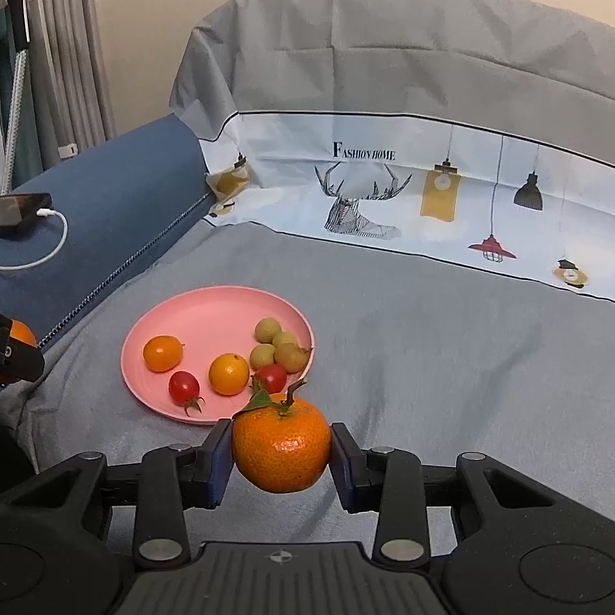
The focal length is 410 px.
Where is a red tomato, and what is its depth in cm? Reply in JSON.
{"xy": [184, 389], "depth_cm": 37.0}
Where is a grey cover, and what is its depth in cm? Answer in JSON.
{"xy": [434, 359], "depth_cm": 42.1}
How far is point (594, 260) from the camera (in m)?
0.547
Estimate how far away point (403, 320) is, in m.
0.471
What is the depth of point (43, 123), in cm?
75.8
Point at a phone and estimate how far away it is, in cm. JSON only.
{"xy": [4, 215], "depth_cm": 36.4}
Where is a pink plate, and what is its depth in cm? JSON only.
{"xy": [214, 319], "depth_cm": 46.8}
